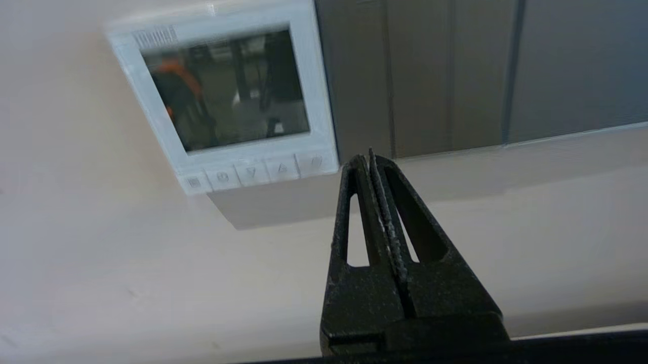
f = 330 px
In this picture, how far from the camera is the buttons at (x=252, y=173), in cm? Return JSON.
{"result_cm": 16.9}
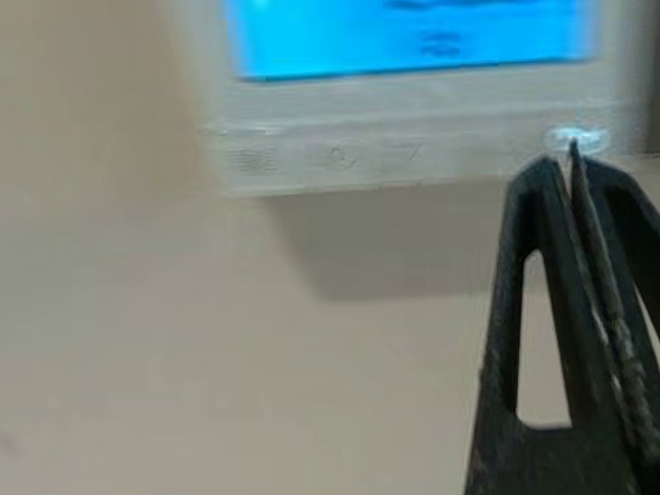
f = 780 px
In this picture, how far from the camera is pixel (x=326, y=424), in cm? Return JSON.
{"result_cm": 22.5}
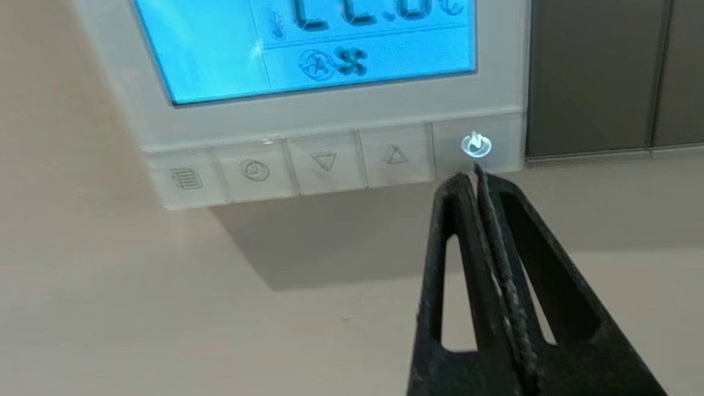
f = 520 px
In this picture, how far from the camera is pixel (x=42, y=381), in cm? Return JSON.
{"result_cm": 18.7}
